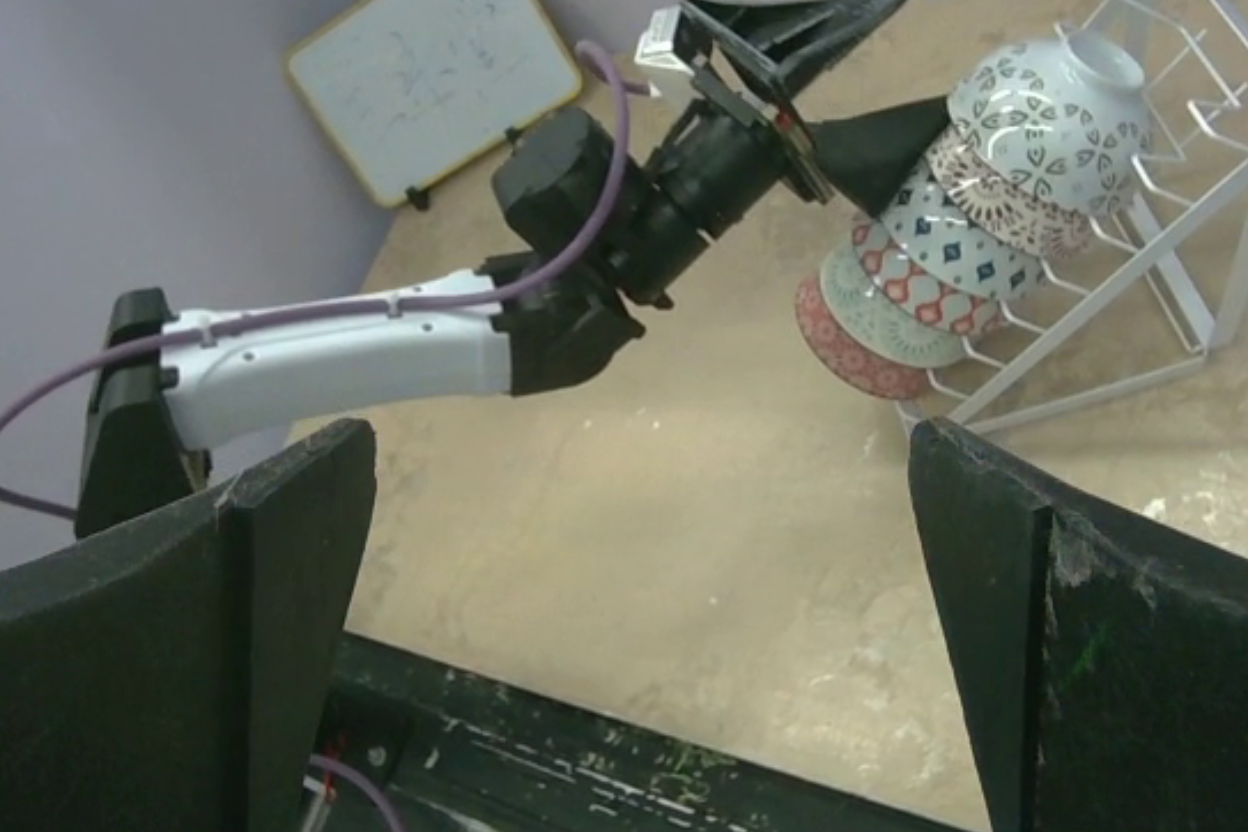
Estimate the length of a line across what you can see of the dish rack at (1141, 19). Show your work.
Real span ≈ 26.6 cm
Edge pixels: (1044, 418), (1235, 7)
Apparent span = √((1235 - 1044)² + (418 - 7)²) = 453 px
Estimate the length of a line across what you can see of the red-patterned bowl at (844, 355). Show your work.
Real span ≈ 10.1 cm
Edge pixels: (796, 298), (909, 399)
Apparent span = √((909 - 796)² + (399 - 298)²) = 152 px
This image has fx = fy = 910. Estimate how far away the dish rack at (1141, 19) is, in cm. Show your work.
Distance = focal length · real span / apparent span = 910 · 26.6 / 453 = 53.4 cm
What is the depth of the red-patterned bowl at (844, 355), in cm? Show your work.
Distance = focal length · real span / apparent span = 910 · 10.1 / 152 = 60.5 cm
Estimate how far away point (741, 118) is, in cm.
48.5
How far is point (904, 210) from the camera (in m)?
0.529
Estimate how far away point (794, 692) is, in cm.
59.6
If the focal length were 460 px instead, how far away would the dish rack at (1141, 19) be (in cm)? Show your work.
Distance = focal length · real span / apparent span = 460 · 26.6 / 453 = 27.0 cm
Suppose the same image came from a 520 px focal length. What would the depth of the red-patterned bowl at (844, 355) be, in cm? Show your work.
Distance = focal length · real span / apparent span = 520 · 10.1 / 152 = 34.6 cm
